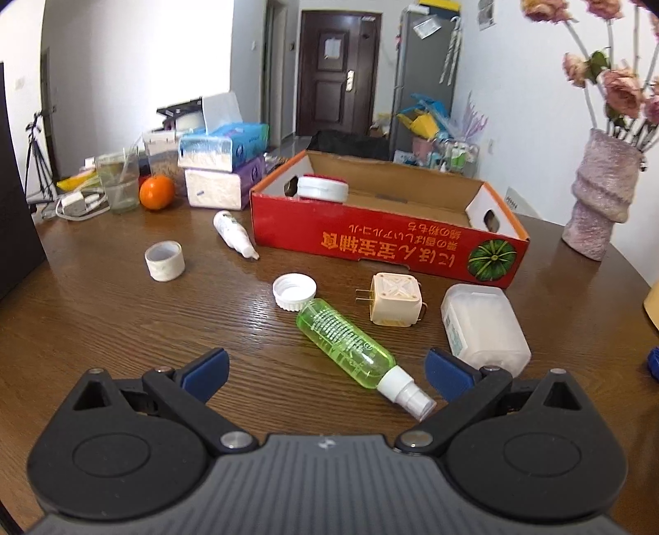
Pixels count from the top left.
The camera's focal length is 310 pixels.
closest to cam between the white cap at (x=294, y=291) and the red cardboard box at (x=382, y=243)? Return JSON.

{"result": "white cap"}

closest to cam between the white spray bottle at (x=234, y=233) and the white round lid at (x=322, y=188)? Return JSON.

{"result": "white round lid"}

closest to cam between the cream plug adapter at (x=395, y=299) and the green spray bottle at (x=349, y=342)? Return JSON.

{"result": "green spray bottle"}

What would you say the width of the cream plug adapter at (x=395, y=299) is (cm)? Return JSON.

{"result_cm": 5.5}

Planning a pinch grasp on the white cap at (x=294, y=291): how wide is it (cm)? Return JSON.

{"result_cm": 4.2}

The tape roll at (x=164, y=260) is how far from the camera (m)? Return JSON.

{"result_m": 0.304}

